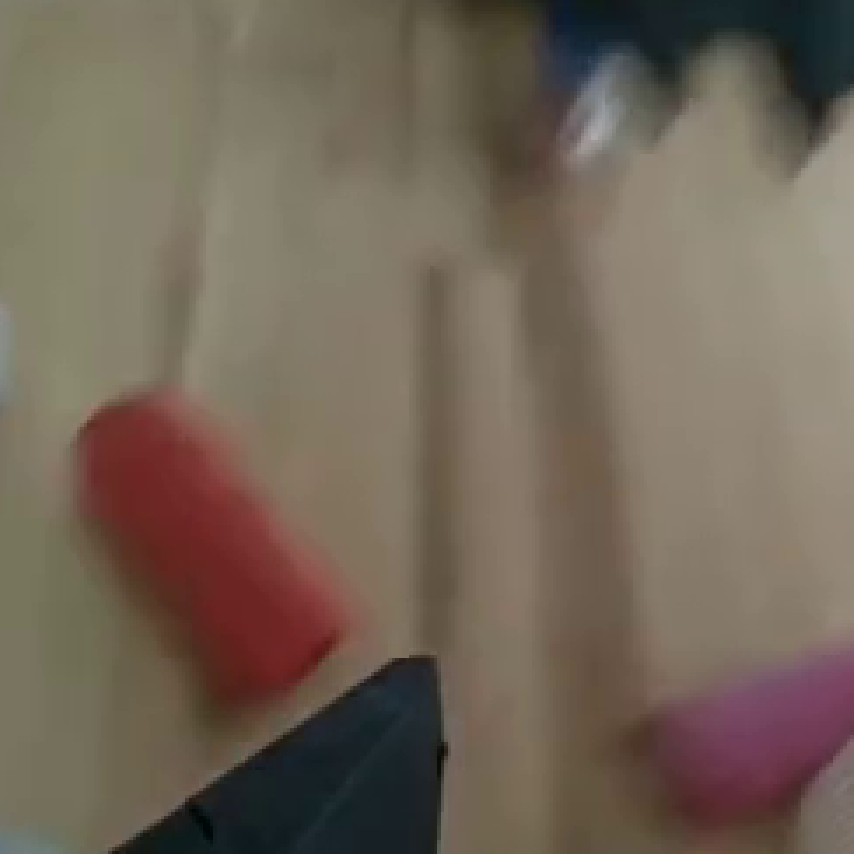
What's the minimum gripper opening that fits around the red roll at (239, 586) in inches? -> Around 1.8in, I'd say.
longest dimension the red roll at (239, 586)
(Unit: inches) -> Maybe 4.3in.
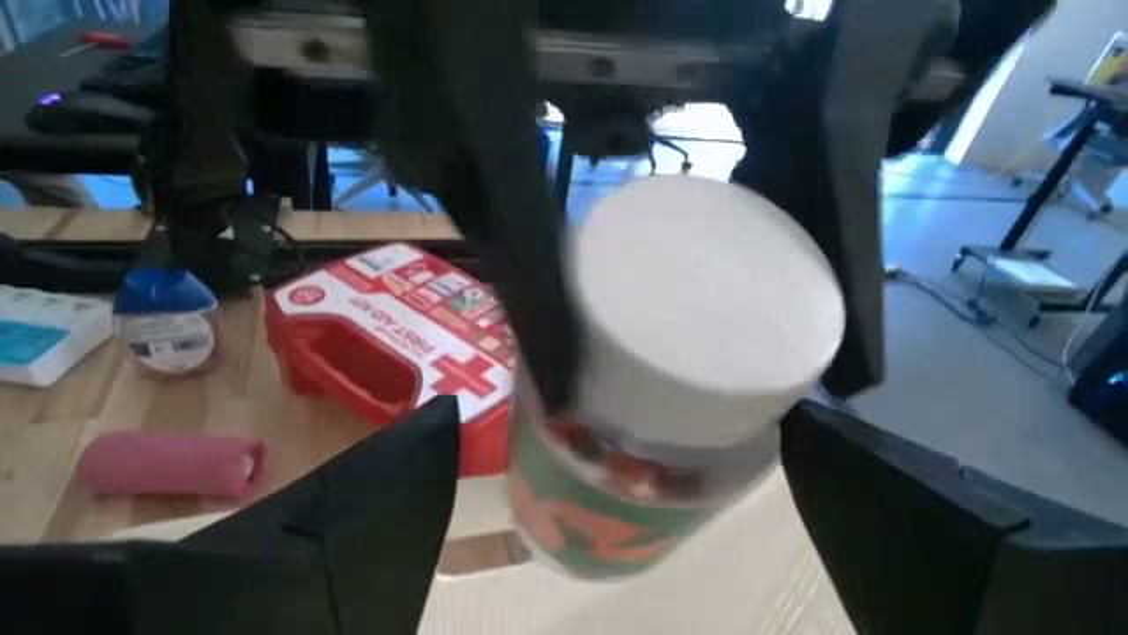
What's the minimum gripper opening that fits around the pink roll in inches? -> Around 1.6in, I'd say.
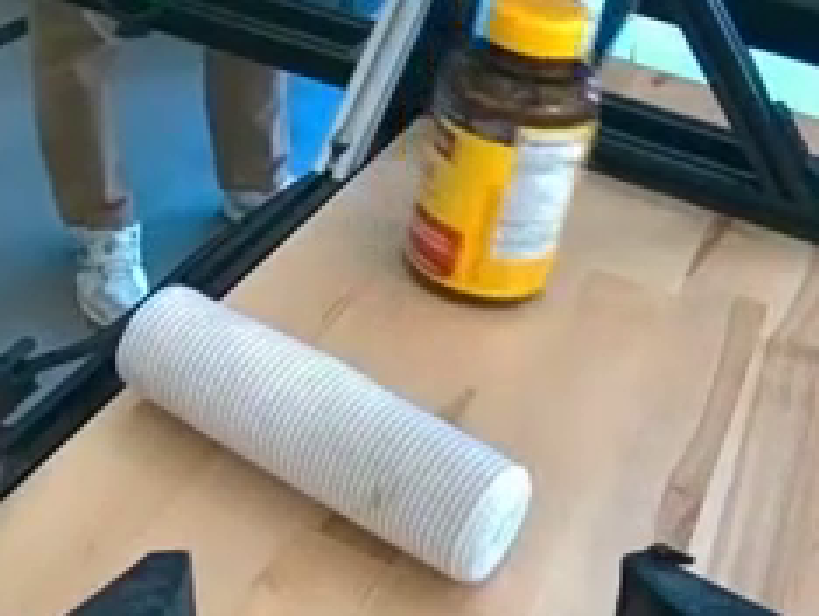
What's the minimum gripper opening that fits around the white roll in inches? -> Around 1.8in, I'd say.
